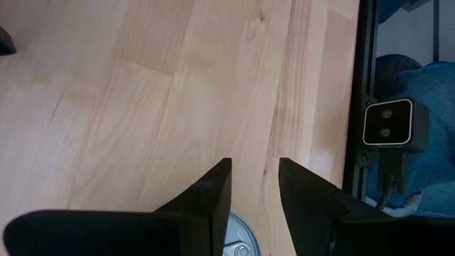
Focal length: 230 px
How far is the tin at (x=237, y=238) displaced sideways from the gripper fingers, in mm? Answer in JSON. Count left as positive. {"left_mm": 4}
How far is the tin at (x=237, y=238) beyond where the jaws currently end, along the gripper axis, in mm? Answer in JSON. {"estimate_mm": 29}
